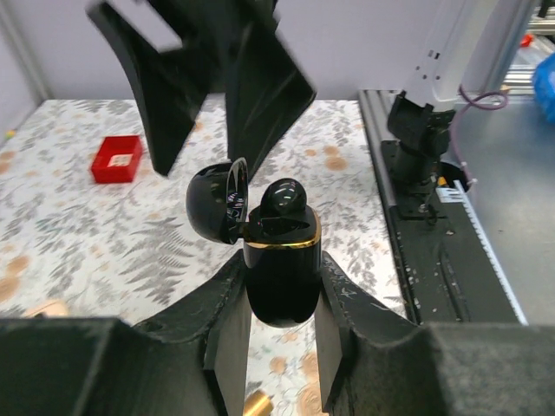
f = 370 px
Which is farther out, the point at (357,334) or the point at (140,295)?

The point at (140,295) lies farther out.

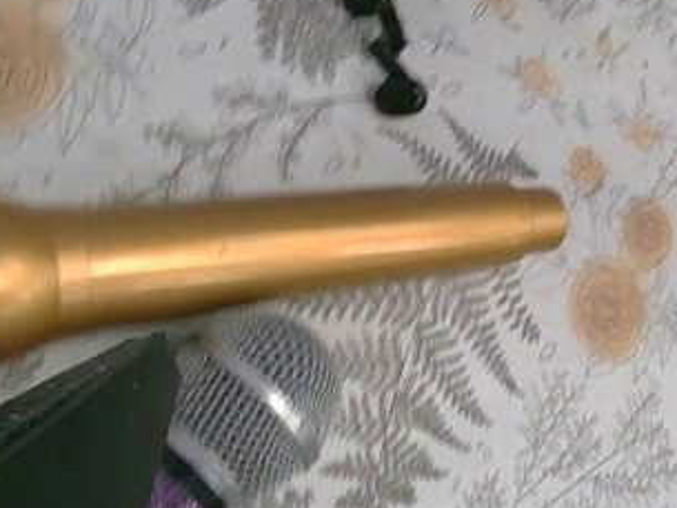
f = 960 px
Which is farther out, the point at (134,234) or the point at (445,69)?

The point at (445,69) lies farther out.

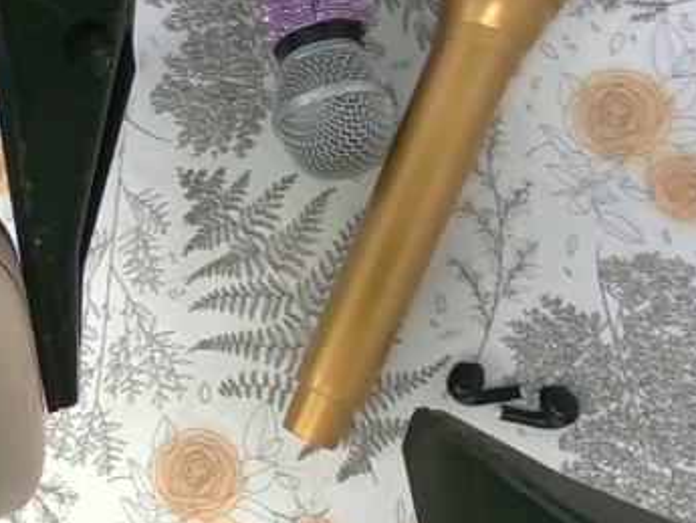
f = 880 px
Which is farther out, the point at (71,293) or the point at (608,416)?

The point at (608,416) lies farther out.

